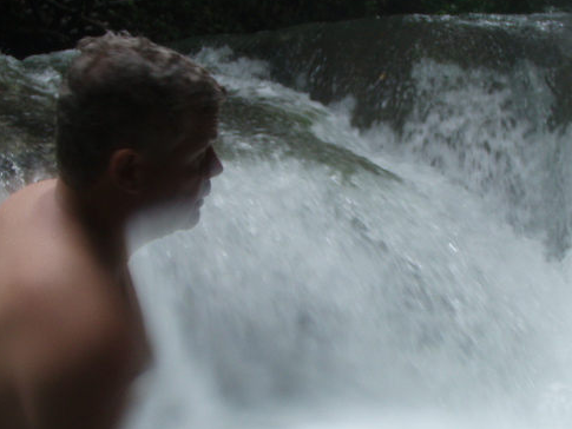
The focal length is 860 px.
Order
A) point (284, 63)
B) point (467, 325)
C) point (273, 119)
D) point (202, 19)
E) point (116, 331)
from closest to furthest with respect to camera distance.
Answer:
point (116, 331), point (467, 325), point (273, 119), point (284, 63), point (202, 19)

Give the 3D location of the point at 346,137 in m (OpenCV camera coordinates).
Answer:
(0.38, -0.49, 5.46)

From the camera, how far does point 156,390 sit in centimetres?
297

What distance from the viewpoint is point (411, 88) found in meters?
5.59

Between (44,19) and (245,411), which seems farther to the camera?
(44,19)

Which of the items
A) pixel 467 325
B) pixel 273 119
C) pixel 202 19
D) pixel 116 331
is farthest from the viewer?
pixel 202 19

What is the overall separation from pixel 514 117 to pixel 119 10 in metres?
4.39

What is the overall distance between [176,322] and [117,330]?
200cm

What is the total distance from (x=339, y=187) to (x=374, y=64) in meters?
1.95

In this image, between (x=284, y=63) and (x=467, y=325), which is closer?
(x=467, y=325)

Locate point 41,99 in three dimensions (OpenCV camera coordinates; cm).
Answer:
(-120, -56, 434)

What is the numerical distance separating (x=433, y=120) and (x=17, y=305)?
4560mm

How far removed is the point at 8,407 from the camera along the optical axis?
111cm

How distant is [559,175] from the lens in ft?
17.2

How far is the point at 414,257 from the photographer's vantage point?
3.91m

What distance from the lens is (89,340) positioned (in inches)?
44.2

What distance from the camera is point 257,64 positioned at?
252 inches

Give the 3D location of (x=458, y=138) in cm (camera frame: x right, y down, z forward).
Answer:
(108, -48, 538)

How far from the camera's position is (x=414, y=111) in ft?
18.1

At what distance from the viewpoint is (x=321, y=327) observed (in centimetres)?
342

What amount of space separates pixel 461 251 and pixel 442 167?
45.5 inches

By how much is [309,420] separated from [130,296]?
190 centimetres

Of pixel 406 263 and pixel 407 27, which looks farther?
pixel 407 27
